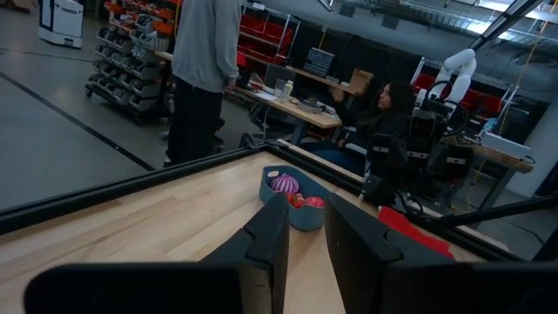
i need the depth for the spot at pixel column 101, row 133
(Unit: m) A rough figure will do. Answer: around 2.3 m
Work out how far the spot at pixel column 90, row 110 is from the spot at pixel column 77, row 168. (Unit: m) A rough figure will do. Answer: around 1.1 m
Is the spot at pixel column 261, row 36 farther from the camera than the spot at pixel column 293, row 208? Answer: yes
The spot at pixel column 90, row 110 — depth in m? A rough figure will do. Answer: around 2.7 m
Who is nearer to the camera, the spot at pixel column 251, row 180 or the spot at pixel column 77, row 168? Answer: the spot at pixel column 251, row 180
